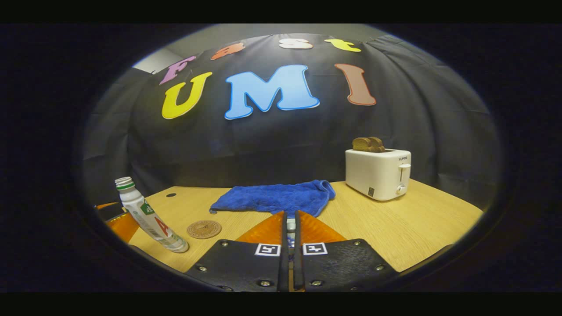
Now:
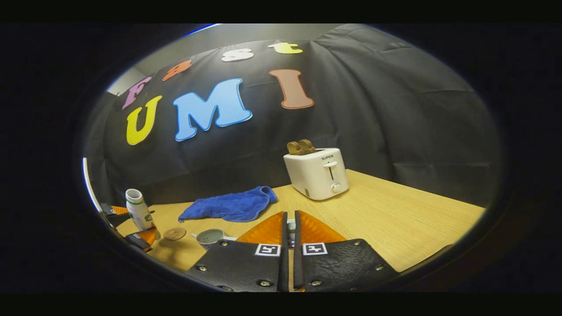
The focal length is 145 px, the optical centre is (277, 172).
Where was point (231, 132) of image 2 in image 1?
[291, 118]
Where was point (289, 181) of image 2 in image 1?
[342, 178]
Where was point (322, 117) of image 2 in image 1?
[381, 118]
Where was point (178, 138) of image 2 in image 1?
[228, 116]
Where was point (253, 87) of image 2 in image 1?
[319, 76]
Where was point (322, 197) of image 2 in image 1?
[386, 197]
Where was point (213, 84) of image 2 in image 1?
[274, 67]
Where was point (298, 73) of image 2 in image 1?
[362, 70]
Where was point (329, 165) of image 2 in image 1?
[403, 166]
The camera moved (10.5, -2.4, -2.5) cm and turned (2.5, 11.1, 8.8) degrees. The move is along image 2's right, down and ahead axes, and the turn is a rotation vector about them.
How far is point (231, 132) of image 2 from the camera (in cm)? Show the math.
Match in image 1: (291, 118)
Lens distortion: too large to triangulate
Estimated depth ≈ 54.2 cm
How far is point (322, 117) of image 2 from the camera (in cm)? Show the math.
Match in image 1: (381, 118)
Lens distortion: too large to triangulate
Estimated depth ≈ 53.4 cm
